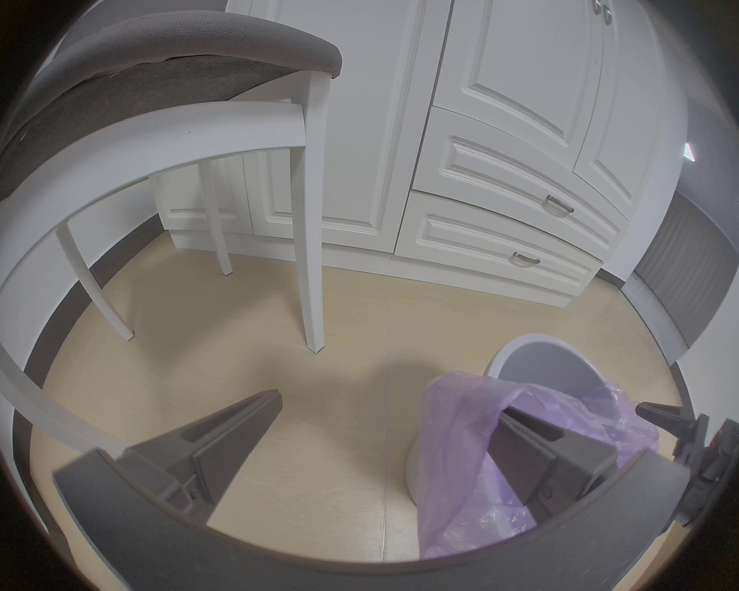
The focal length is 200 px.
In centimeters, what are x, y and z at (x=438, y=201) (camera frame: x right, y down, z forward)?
(16.1, -21.9, 42.5)

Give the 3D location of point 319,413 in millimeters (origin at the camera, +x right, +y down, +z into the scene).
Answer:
(-85, 201, 304)

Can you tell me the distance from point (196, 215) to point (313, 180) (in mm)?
561

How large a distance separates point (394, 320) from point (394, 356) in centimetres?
10.0

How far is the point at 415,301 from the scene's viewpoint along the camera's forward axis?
542 millimetres

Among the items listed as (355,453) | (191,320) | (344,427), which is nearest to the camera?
(355,453)

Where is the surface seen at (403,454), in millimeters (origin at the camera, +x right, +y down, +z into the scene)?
(57, 262, 271)

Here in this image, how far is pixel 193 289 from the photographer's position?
0.441 m

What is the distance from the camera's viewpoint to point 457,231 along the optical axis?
1.557 feet

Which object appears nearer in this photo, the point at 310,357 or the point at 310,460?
the point at 310,460

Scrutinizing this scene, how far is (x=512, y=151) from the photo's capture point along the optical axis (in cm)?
31.5

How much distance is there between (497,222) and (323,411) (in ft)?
1.894

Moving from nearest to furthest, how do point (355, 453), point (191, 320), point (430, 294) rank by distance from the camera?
point (355, 453), point (191, 320), point (430, 294)

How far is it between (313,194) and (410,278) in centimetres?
45.9

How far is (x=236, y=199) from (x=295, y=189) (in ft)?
1.317

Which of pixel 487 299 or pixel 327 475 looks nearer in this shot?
pixel 327 475

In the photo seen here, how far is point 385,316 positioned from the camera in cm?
48.8

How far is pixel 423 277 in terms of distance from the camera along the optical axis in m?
0.599

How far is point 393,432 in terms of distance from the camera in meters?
0.298

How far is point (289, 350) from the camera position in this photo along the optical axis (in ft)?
1.252

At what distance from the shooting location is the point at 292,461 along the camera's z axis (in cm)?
24.0

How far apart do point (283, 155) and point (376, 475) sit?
0.640 meters
